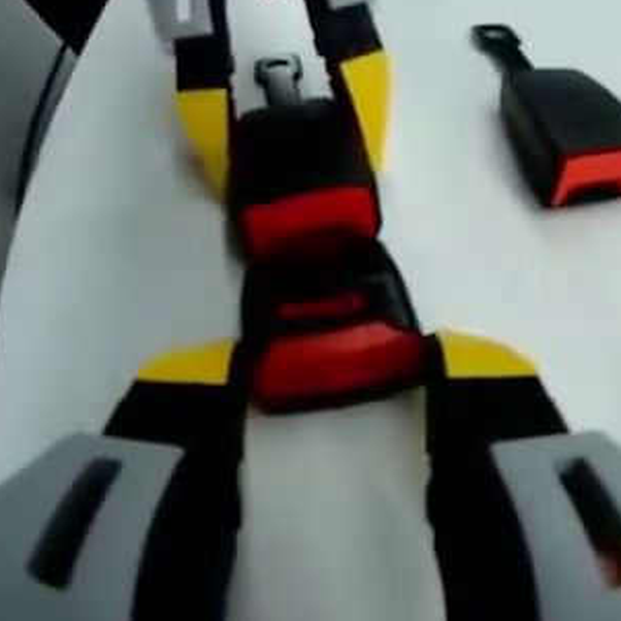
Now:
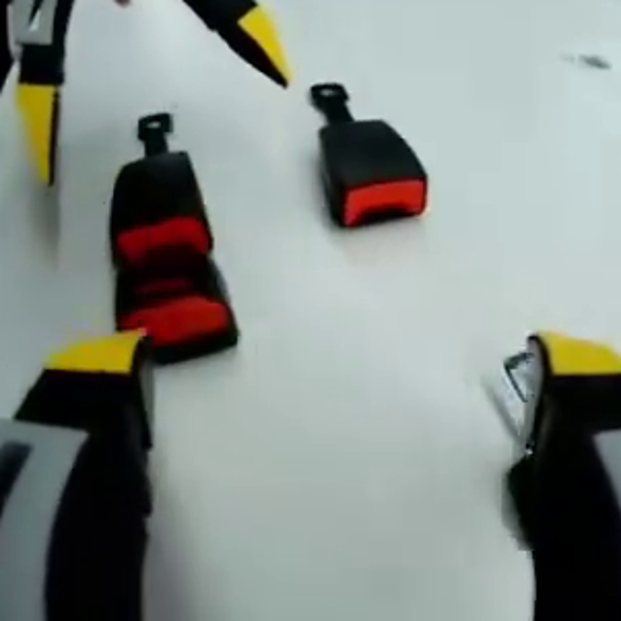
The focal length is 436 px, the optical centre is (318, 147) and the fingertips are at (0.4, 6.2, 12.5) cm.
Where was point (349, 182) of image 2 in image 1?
[565, 148]
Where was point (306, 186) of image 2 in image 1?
[491, 150]
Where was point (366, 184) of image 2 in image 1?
[586, 152]
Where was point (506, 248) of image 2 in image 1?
out of view
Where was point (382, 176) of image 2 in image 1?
[604, 143]
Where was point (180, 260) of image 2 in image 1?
[341, 251]
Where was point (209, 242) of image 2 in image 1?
[377, 221]
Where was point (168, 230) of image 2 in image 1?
[320, 204]
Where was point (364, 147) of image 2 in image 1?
[569, 103]
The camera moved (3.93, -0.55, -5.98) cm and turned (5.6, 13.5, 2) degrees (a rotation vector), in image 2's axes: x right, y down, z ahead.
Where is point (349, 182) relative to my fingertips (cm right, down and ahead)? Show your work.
In image 1: (565, 148)
Lens distortion: too large to triangulate
Depth by eye ≈ 21.2 cm
Right of the camera = (x − centre x) × depth ÷ focal length = (349 − 318) × 21.2 ÷ 436 = 1.5 cm
Down from the camera = (y − centre y) × depth ÷ focal length = (182 − 147) × 21.2 ÷ 436 = 1.7 cm
From the fingertips = (right, down, depth) − fingertips = (1.5, 1.7, 21.2) − (0.4, 6.2, 12.5) = (1.1, -4.5, 8.7) cm
Would the fingertips close on that exact spot? no
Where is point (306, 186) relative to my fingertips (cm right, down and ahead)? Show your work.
In image 1: (491, 150)
Lens distortion: too large to triangulate
Depth by eye ≈ 25.3 cm
Right of the camera = (x − centre x) × depth ÷ focal length = (306 − 318) × 25.3 ÷ 436 = -0.7 cm
Down from the camera = (y − centre y) × depth ÷ focal length = (186 − 147) × 25.3 ÷ 436 = 2.3 cm
From the fingertips = (right, down, depth) − fingertips = (-0.7, 2.3, 25.3) − (0.4, 6.2, 12.5) = (-1.1, -3.9, 12.8) cm
Would the fingertips close on that exact spot? no
